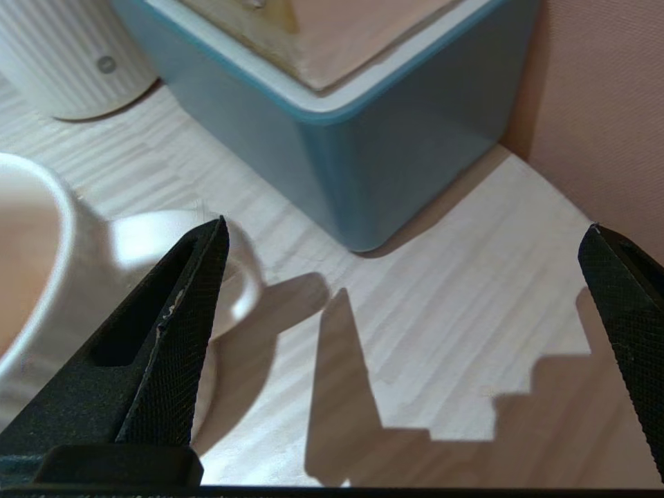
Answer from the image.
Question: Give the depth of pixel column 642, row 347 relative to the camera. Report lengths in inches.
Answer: 3.2 inches

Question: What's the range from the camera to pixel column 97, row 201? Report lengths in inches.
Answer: 9.9 inches

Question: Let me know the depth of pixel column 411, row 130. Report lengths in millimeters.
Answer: 152 millimeters

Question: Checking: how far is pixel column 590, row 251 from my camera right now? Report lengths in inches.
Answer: 4.1 inches

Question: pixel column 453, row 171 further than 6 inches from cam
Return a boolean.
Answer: true

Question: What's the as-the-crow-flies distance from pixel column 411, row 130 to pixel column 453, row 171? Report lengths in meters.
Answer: 0.055 meters

